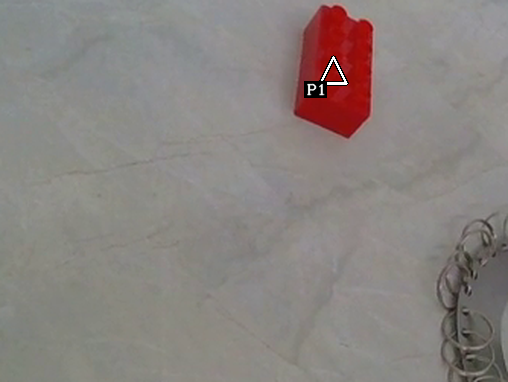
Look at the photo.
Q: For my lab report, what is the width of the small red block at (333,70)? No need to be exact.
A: The span of the small red block at (333,70) from edge to edge is 4cm.
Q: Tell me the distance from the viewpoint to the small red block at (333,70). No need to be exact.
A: The small red block at (333,70) has a depth from the camera of 28cm.
